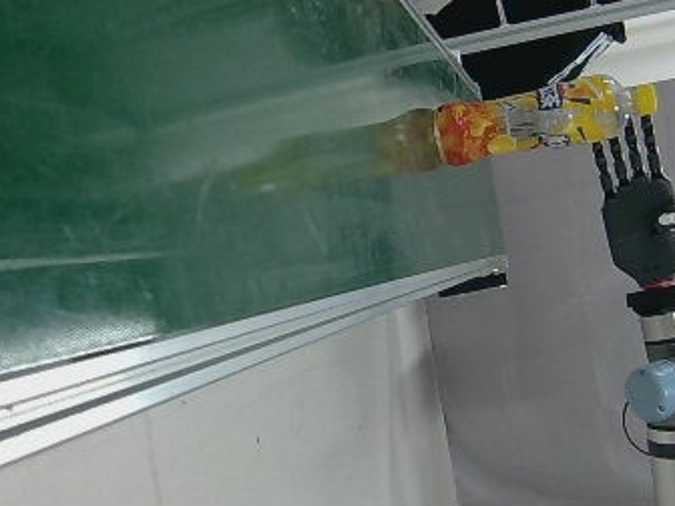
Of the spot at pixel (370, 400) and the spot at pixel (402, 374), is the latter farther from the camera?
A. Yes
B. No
A. Yes
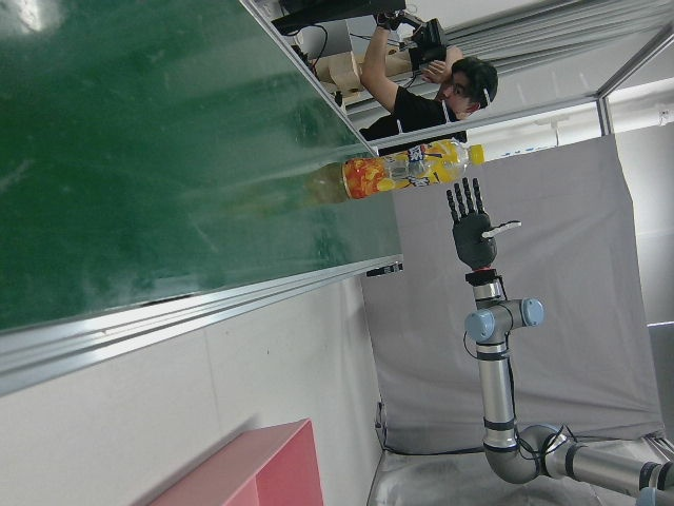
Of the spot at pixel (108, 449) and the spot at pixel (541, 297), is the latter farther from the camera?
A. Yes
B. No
A. Yes
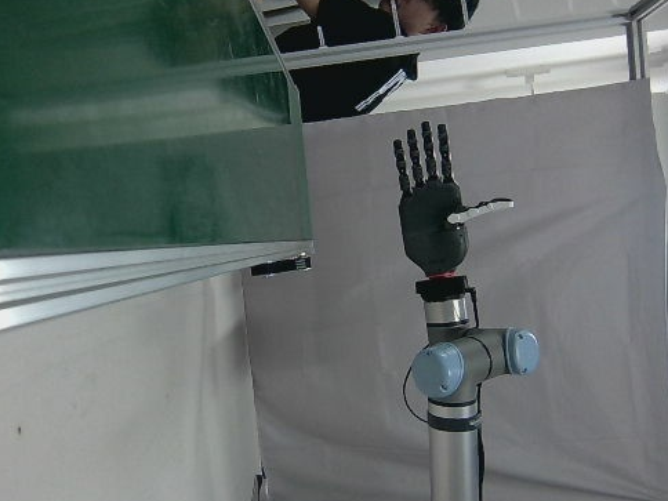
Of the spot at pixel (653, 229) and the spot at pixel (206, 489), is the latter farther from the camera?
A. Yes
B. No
B. No
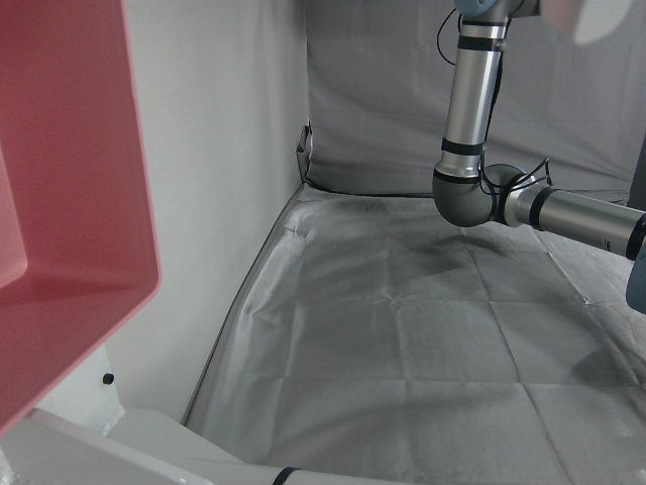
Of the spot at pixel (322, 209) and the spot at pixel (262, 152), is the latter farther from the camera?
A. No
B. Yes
A. No
